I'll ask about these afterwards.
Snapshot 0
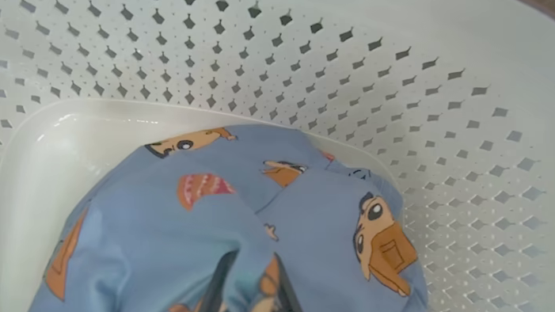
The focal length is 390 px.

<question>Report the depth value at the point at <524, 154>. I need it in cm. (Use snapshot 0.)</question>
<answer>16.9 cm</answer>
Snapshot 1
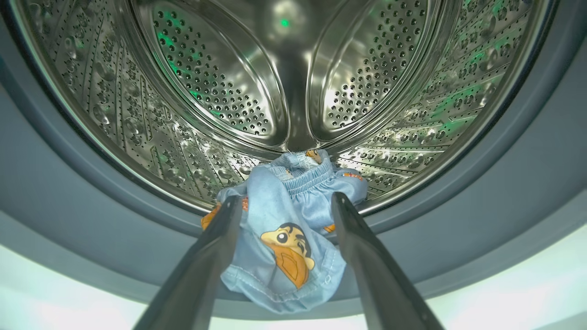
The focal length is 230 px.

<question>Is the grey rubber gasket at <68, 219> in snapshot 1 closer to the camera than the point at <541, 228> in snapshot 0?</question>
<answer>Yes</answer>
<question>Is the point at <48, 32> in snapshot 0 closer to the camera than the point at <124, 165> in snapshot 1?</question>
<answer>Yes</answer>
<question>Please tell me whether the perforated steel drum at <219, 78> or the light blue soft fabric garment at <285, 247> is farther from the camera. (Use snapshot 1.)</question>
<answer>The perforated steel drum</answer>
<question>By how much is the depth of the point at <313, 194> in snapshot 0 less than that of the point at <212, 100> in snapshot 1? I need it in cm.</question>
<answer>30.1 cm</answer>
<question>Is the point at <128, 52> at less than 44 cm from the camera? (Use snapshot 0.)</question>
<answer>Yes</answer>
